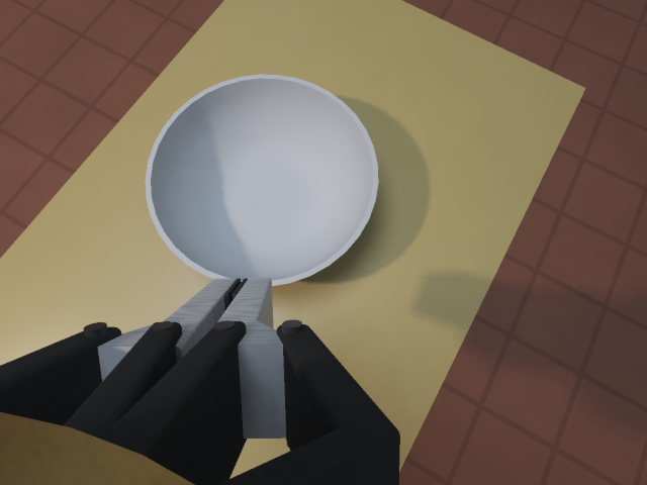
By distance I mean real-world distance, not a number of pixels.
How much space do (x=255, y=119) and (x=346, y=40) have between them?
4.20 inches

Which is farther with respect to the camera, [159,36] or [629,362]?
[159,36]

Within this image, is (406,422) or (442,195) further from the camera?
(442,195)

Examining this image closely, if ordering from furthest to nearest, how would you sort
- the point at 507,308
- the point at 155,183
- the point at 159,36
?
the point at 159,36, the point at 507,308, the point at 155,183

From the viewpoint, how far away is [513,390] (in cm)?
22.8

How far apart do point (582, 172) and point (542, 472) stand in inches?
7.78

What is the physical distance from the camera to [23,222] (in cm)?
25.1

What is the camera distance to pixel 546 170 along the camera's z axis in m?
0.268

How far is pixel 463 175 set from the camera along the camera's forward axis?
265mm

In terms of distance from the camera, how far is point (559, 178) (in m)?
0.266

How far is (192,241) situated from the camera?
22.3cm

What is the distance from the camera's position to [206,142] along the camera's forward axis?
24.7cm

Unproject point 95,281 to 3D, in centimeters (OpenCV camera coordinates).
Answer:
(-14.5, 2.5, 24.1)

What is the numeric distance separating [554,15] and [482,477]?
0.344 meters

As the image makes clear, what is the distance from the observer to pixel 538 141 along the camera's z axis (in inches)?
10.76

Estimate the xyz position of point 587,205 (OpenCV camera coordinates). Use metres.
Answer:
(0.183, -0.025, 0.261)

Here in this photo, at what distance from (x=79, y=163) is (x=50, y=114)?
1.87 inches

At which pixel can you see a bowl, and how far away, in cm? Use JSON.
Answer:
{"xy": [262, 179], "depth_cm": 25.8}
